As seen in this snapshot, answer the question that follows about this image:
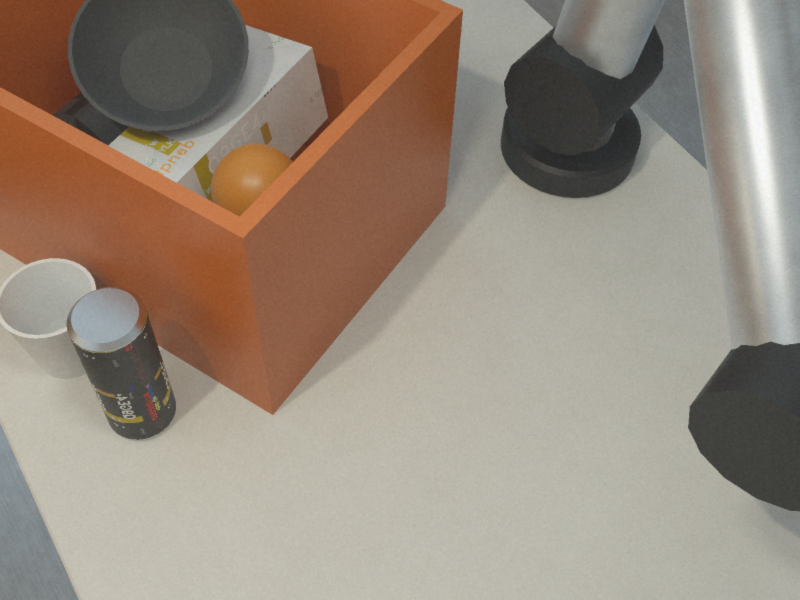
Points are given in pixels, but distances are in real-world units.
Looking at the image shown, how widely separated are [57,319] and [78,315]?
15.5 cm

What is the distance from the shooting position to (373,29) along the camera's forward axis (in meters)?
0.775

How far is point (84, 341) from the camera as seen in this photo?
0.653m

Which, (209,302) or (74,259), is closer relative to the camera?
(209,302)

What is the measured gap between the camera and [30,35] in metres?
0.874

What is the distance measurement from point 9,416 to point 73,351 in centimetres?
7.6

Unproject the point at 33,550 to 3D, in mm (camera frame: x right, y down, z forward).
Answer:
(-542, 371, 1461)

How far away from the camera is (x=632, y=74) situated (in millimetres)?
839

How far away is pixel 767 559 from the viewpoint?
715 millimetres

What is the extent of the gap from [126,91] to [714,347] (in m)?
0.514

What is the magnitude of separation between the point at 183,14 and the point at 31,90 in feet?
0.748

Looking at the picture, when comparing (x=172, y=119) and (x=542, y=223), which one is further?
(x=542, y=223)

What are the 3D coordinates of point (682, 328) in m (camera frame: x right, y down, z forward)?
(0.238, 0.024, 0.831)

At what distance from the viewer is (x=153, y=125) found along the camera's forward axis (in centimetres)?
72.3

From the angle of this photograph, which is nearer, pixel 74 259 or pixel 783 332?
pixel 783 332

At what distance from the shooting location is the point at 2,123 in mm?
675

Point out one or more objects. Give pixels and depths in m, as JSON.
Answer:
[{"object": "can", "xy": [122, 361], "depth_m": 0.667}, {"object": "cup", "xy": [45, 311], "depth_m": 0.793}]

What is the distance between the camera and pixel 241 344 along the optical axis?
711 millimetres
